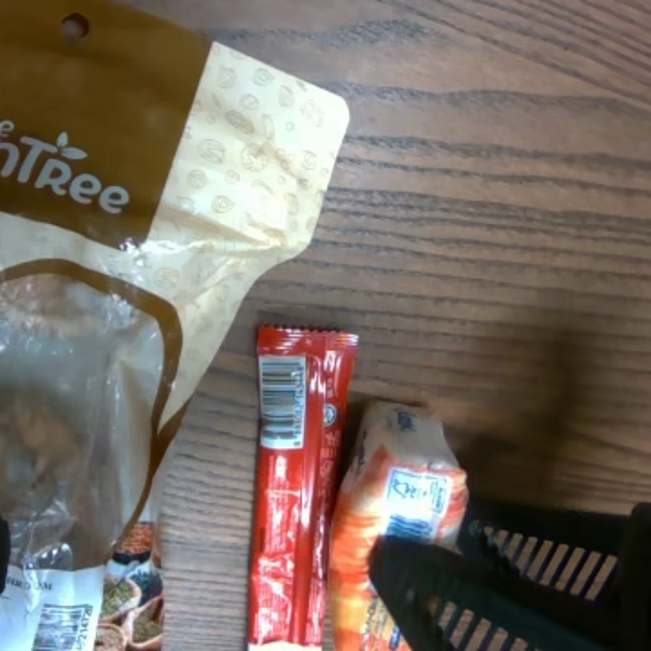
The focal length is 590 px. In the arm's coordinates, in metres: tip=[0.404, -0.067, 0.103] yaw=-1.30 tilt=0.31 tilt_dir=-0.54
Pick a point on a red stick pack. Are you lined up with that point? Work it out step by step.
Red stick pack: pixel (302, 355)
Spot straight below the gripper: (229, 349)
Gap right in the image ≈ 0.023 m
Gap up in the image ≈ -0.001 m
Image right, in the arm's axes = (cos(yaw), sin(yaw)) = (cos(-1.30), sin(-1.30)) = (0.267, -0.964)
Image up, in the arm's axes = (-sin(yaw), cos(yaw)) = (0.964, 0.267)
Move = gap right × image right + gap up × image up = 0.023 × (0.267, -0.964) + (-0.001) × (0.964, 0.267) = (0.005, -0.022) m
Goal = tip + move = (0.404, -0.067) + (0.005, -0.022) = (0.409, -0.089) m
Distance to move = √(0.005² + (-0.022)²) = 0.023 m
Lined up (within 0.02 m)? 0.023 ≥ 0.02, so no
